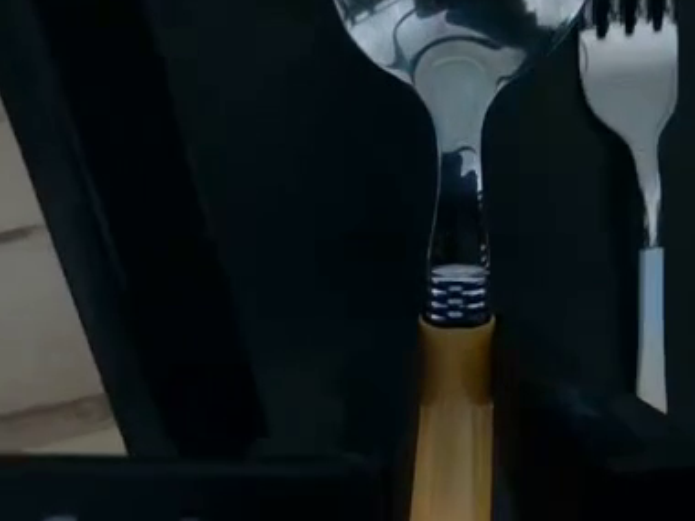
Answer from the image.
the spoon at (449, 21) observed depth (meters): 0.097
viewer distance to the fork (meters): 0.115
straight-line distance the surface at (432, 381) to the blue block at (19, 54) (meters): not in frame
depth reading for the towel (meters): not found
